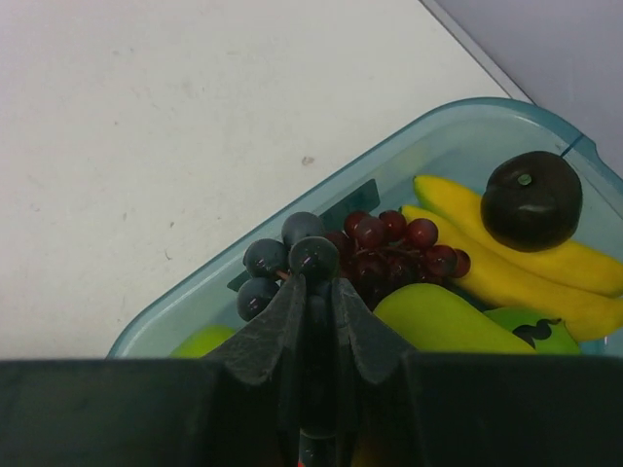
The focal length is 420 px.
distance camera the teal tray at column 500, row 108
28.6 centimetres
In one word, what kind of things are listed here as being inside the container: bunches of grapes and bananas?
Fruit
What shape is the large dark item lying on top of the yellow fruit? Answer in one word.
Round
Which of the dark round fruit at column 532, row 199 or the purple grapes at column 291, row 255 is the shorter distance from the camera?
the purple grapes
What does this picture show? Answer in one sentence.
A dark gripper reaches over a clear bluish container of fruit that look like grapes and bananas, on a pale surface.
